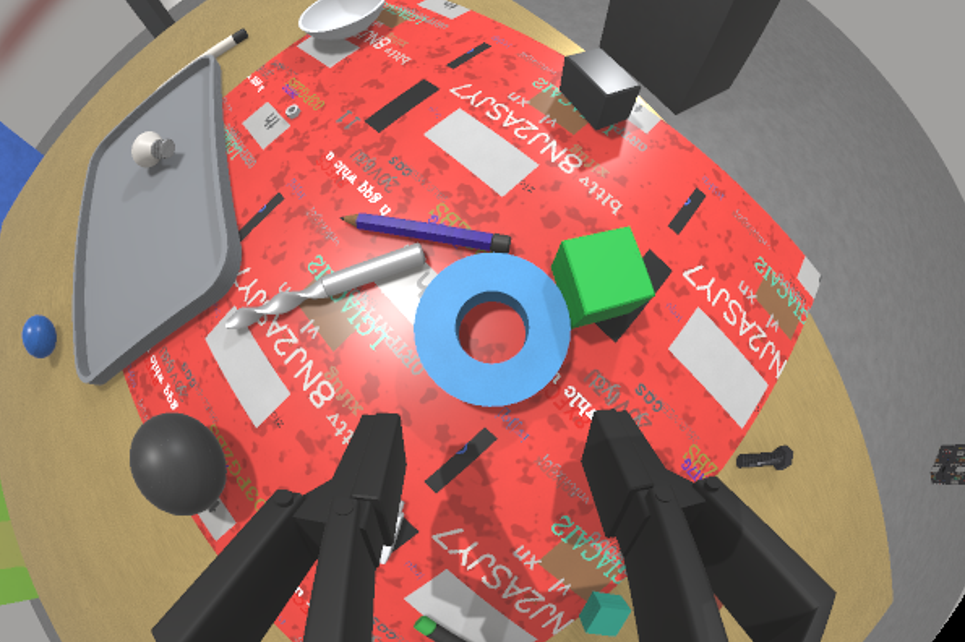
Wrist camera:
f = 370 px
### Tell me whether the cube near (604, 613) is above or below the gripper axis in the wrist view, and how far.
Down by 3.9in.

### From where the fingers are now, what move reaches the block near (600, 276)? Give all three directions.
Right by 1.8in; up by 1.5in; forward by 2.1in.

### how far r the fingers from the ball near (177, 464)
5.8in.

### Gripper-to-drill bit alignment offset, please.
Left by 3.0in; up by 0.9in.

